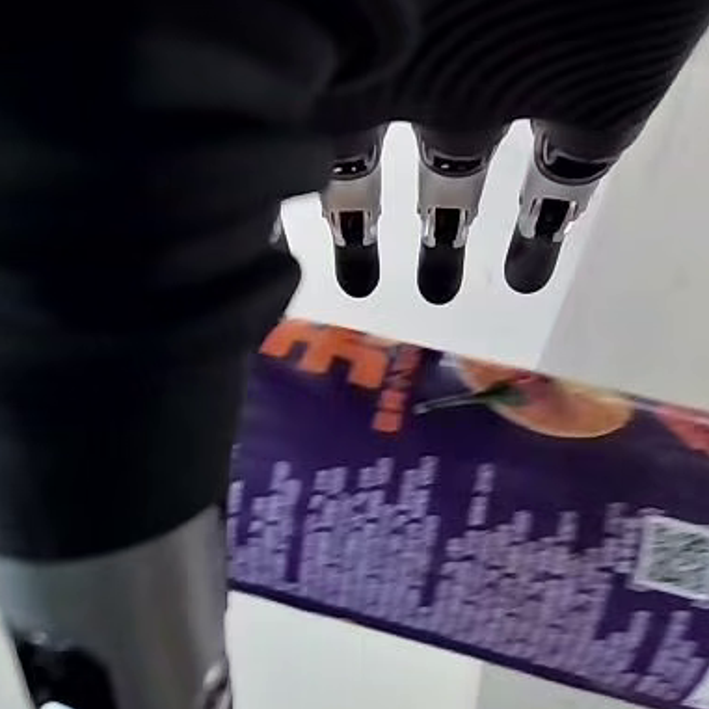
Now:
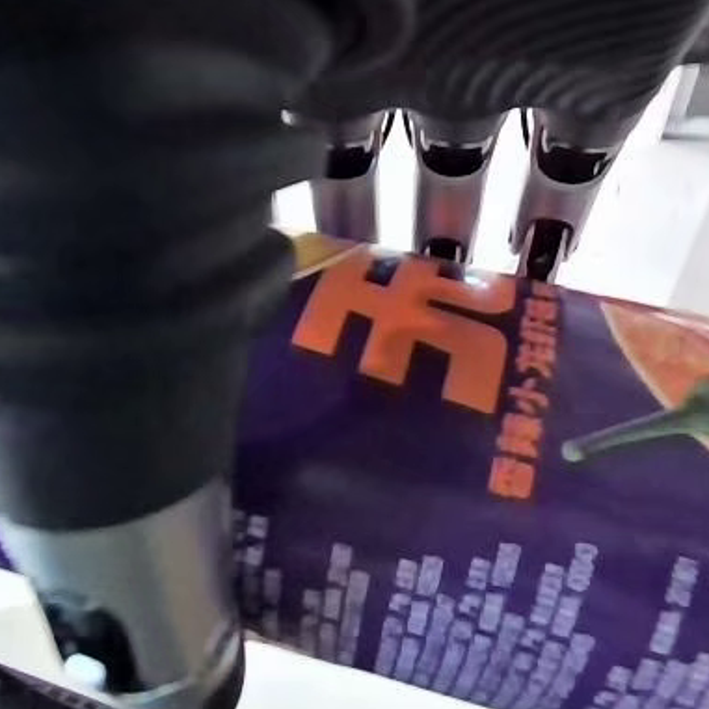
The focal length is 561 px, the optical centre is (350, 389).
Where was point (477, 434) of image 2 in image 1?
moved
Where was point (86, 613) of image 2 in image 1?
on the gripper
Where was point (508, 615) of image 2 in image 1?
moved
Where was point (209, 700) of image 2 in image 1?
on the gripper
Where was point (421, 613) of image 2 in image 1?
moved
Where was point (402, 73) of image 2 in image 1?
on the gripper
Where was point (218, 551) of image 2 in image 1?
on the gripper
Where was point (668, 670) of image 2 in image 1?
moved
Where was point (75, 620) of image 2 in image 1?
on the gripper
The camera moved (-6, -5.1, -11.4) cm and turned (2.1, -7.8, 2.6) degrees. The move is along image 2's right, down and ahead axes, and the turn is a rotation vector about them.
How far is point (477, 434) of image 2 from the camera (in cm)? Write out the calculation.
Same point in image 1: it moved, so can't triangulate
Depth ~ 8.7 cm
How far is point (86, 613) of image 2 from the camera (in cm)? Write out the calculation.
Same point in image 1: it moves with the camera, so can't triangulate
Depth ~ 6.6 cm
